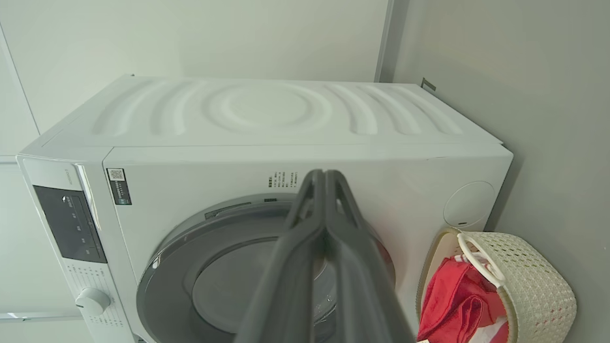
How far does point (x=436, y=255) lie from the point of view of this shot?
A. 0.608 meters B. 0.282 meters
=> A.
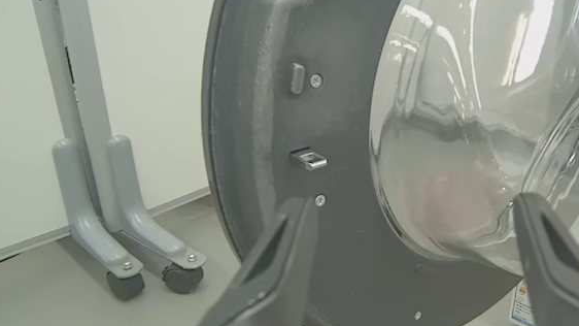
How far does point (x=31, y=176) lie from the point of view of this shot?
A. 0.553 meters B. 1.598 meters C. 0.940 meters
=> C.
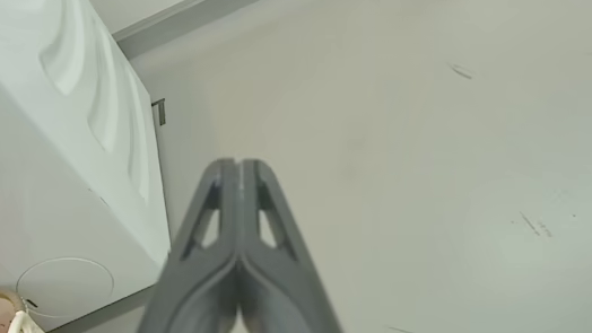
How far does point (x=96, y=90) lie from the point of view of this shot?
A. 0.075 meters B. 0.338 meters C. 0.719 meters D. 0.159 meters
=> C.
